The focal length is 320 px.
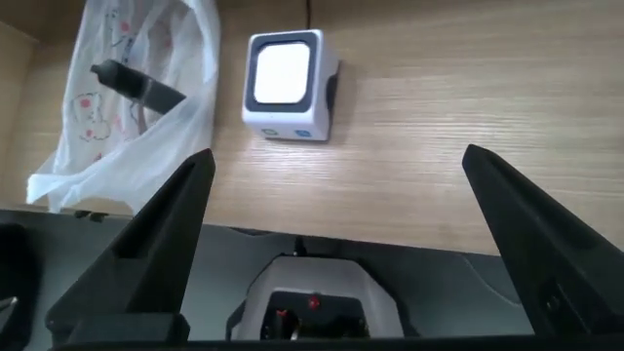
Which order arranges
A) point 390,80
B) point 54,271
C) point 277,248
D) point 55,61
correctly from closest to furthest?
1. point 390,80
2. point 55,61
3. point 277,248
4. point 54,271

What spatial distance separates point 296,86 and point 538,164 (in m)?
0.257

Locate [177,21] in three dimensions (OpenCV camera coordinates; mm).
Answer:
(-207, -236, 489)

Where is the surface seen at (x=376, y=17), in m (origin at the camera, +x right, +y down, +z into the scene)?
(0.085, -0.205, 0.413)

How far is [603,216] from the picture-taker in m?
0.289

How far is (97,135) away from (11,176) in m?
0.296

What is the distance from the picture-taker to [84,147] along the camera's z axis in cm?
43.9

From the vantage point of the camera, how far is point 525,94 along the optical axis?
33.1 cm

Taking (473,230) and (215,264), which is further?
(215,264)

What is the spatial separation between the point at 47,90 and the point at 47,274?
1.259 meters

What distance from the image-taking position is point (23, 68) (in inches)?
24.86

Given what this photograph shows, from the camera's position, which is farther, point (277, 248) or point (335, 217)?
point (277, 248)

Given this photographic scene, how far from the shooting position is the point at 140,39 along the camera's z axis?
1.629ft

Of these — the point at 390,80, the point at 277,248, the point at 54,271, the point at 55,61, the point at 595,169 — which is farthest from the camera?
the point at 54,271

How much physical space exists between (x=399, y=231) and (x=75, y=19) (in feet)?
2.433

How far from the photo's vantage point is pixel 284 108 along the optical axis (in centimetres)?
34.5

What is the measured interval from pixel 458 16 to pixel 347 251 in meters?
0.804

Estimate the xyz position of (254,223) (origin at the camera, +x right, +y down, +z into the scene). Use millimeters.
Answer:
(-69, 60, 388)

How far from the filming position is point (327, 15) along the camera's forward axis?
43.9cm

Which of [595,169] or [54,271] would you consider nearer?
[595,169]

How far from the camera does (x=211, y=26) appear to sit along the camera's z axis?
44.4 centimetres

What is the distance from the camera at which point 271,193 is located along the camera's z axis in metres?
0.391

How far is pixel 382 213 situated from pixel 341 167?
7.1 centimetres
